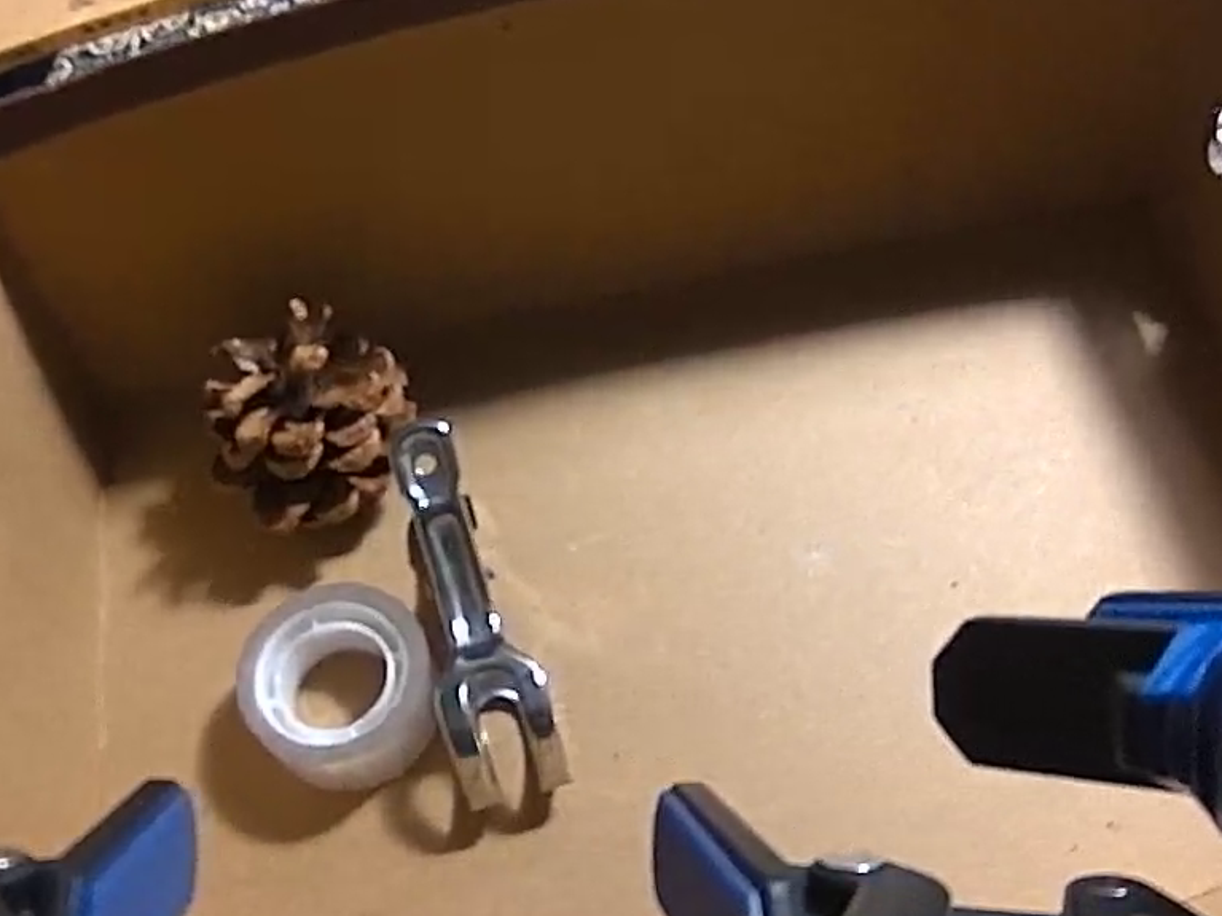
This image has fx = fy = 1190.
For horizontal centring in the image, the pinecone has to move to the right.
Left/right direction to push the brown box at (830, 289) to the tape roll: left.
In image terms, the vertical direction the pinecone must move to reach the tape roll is down.
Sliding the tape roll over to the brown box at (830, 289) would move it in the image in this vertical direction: up.
